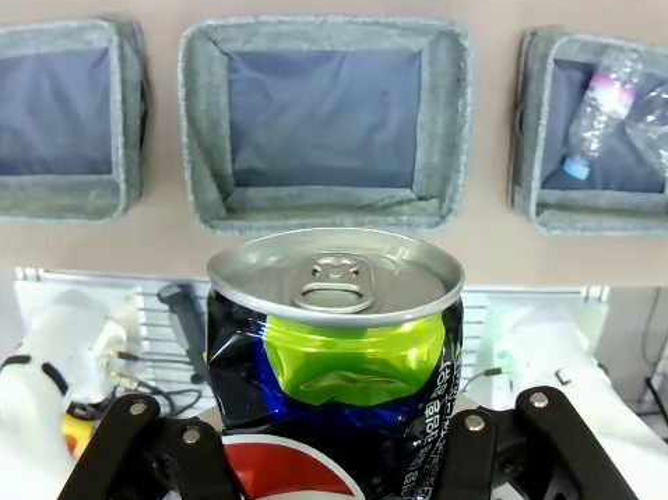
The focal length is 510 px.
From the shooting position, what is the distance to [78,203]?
0.57 m

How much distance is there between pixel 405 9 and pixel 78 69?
38.3 cm

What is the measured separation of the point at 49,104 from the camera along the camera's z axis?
53.4 centimetres

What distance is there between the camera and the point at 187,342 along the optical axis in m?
0.80

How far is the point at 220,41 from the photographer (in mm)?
507

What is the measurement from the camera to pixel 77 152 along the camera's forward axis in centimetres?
56.0

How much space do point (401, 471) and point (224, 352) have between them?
4.9 centimetres

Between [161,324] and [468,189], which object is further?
[161,324]

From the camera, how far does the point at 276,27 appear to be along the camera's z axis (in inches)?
19.68

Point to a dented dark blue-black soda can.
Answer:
(337, 310)

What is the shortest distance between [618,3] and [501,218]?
315 millimetres

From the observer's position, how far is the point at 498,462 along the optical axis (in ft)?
0.35

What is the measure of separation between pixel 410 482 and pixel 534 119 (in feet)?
1.56

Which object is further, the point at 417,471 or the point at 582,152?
the point at 582,152

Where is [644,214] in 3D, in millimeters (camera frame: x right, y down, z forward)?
(415, -44, 589)

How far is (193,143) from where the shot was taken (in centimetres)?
50.5

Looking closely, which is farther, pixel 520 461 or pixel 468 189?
pixel 468 189

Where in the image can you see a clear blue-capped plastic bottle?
(597,113)

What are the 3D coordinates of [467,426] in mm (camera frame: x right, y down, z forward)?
(30, 39, 105)
